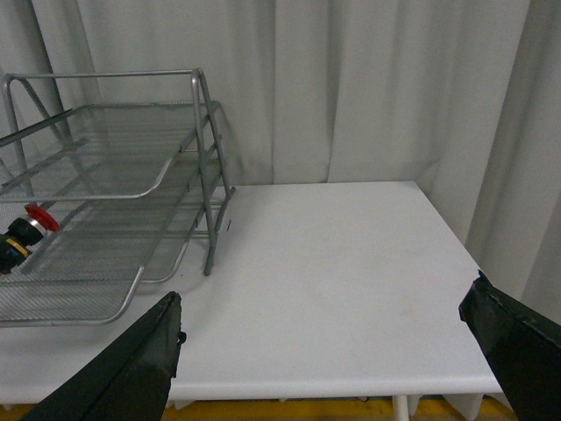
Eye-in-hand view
Q1. What's the distance to the surface at <407, 159> from the camera position? Use millimetres.
A1. 713

Q2. How far apart are the surface at <538, 272> and the surface at <202, 107> in real space, point to point? Use millimetres.
A2. 723

Q3. I want the one farther from the camera, the surface at <232, 174> or the white worktop at <351, 254>.
A3. surface at <232, 174>

